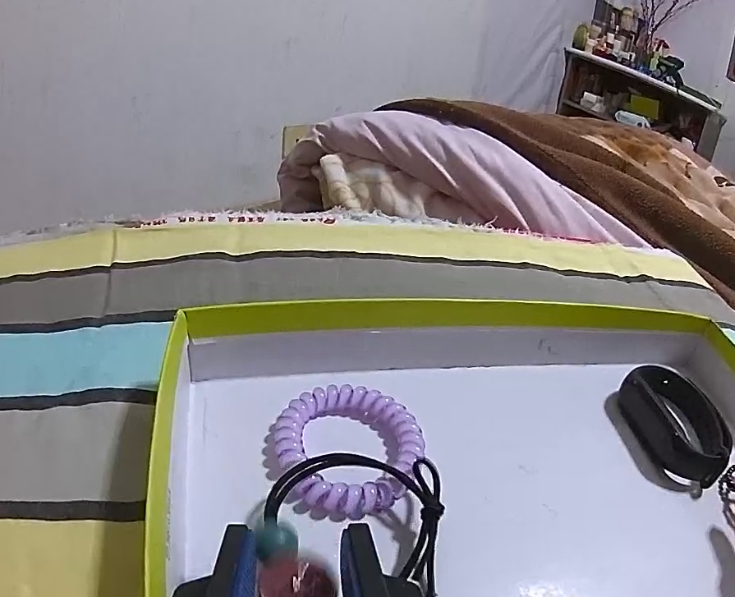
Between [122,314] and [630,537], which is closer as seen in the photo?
[630,537]

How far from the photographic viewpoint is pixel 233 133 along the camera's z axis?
121.3 centimetres

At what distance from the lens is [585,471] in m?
0.177

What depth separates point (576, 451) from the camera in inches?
7.30

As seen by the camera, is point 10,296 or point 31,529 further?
point 10,296

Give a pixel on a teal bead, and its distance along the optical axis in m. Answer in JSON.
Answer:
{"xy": [277, 539], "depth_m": 0.119}

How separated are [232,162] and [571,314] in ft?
3.863

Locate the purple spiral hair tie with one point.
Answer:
[346, 447]

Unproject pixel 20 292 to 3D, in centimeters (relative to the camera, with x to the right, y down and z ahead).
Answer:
(-18.4, -1.2, 22.6)

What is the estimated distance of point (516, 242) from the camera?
338 millimetres

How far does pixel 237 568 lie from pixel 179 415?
0.253 ft

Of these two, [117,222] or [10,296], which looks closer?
[10,296]

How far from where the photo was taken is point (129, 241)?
10.85 inches

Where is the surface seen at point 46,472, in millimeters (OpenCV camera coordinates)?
(-110, 56, 140)

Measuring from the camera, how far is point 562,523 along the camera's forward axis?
0.155 meters

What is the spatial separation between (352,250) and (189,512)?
18.4 cm

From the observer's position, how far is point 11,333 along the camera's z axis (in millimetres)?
198

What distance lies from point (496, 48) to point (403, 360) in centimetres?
189.1

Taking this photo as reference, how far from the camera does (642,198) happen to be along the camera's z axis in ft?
1.865
